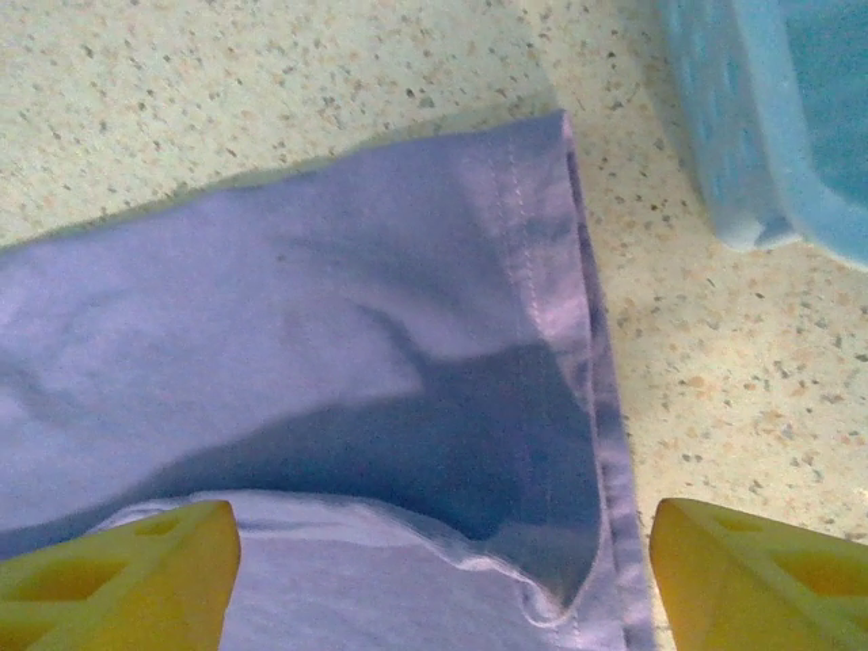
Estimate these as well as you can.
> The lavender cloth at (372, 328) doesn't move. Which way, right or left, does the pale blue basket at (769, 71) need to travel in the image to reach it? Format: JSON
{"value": "left"}
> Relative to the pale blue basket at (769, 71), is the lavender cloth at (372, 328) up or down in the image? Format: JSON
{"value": "down"}
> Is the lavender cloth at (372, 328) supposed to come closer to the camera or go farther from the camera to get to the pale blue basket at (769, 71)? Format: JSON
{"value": "closer"}
